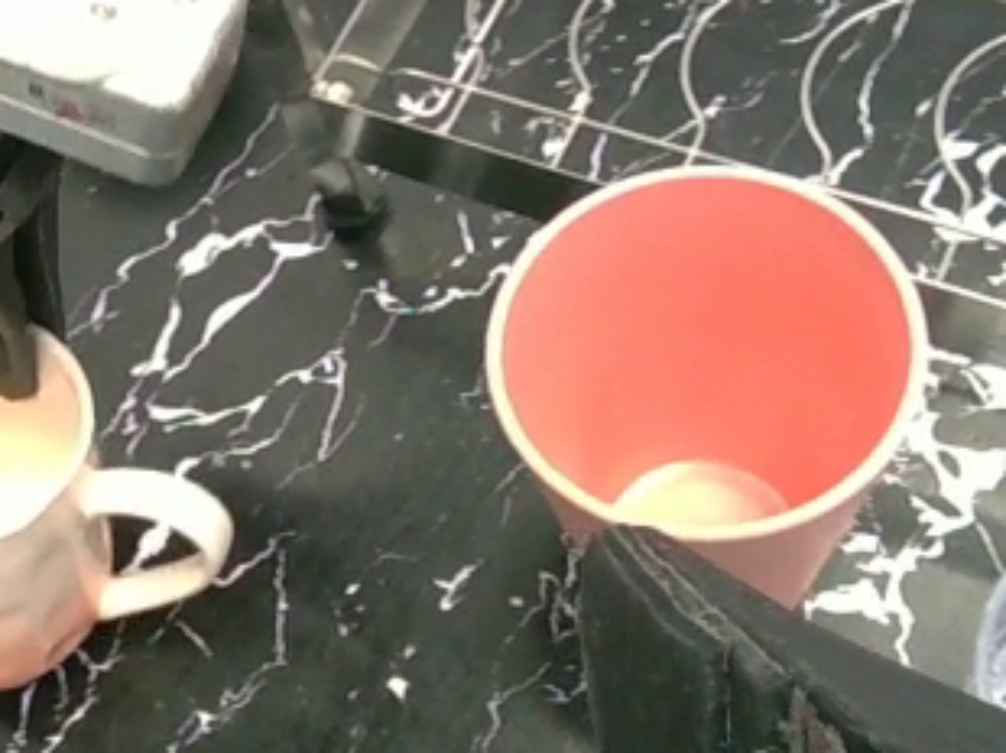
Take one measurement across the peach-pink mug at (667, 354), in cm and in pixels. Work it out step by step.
Physical size ≈ 8.5 cm
Endpoints: (499, 304), (903, 426)
Size in the image = √((903 − 499)² + (426 − 304)²) = 422 px
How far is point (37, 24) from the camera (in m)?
0.23
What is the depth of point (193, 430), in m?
0.44
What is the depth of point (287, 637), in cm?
39.4
